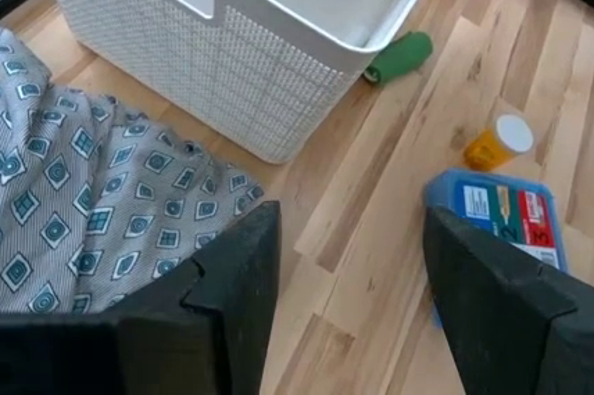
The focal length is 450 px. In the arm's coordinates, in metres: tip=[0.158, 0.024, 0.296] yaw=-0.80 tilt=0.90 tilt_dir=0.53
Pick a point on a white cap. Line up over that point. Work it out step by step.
White cap: at (511, 126)
Spot straight below the gripper: (222, 352)
Error right in the picture ~ 0.273 m
Error up in the picture ~ 0.222 m
Picture right, in the arm's axes = (cos(yaw), sin(yaw)) = (cos(-0.80), sin(-0.80)) = (0.697, -0.717)
Picture up, in the arm's axes = (-sin(yaw), cos(yaw)) = (0.717, 0.697)
Move = error right * picture right + error up * picture up = 0.273 * (0.697, -0.717) + 0.222 * (0.717, 0.697) = (0.349, -0.041) m
New position = tip + move = (0.158, 0.024) + (0.349, -0.041) = (0.507, -0.017) m
Length of the move = sqrt(0.349**2 + (-0.041)**2) = 0.351 m
Already lined up (within 0.02 m)? 0.351 >= 0.02, so no
